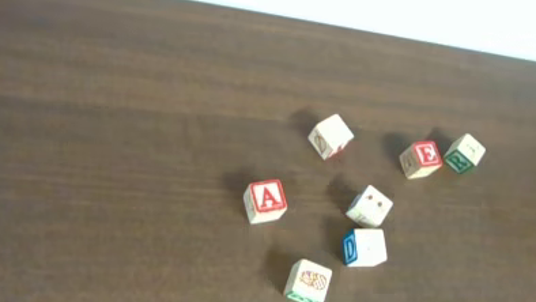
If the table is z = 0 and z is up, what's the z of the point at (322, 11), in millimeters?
16 millimeters.
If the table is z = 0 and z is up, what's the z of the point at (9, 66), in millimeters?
0 millimeters.
